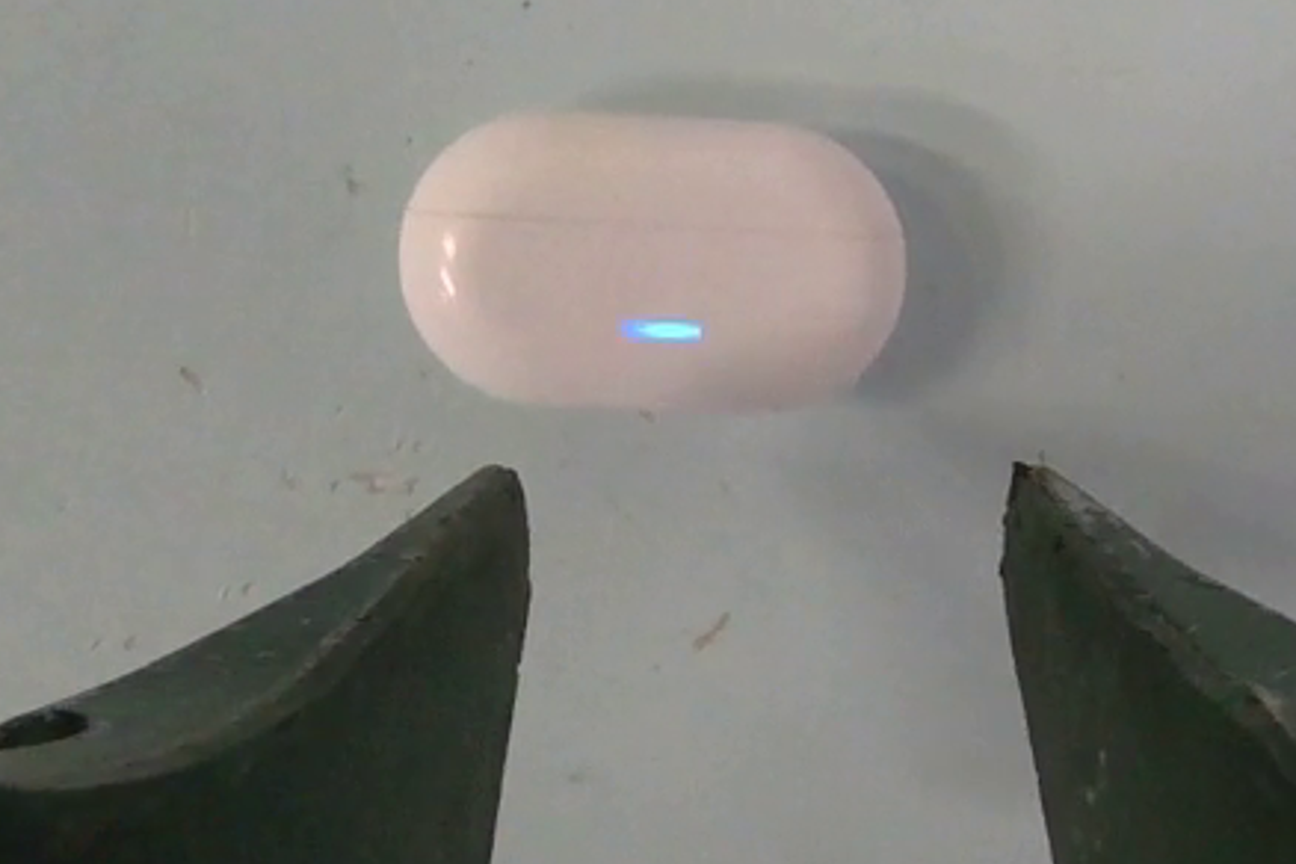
(1) Determine the physical width of the white oval plastic charging case.
A. 3.7 cm
B. 7.9 cm
Solution: A. 3.7 cm
(2) Say the depth of the white oval plastic charging case.
A. 15.7 cm
B. 26.9 cm
C. 78.9 cm
D. 46.1 cm
Solution: A. 15.7 cm
(3) What's the physical length of the white oval plastic charging case?
A. 6.4 cm
B. 26.9 cm
C. 3.1 cm
D. 13.1 cm
Solution: A. 6.4 cm
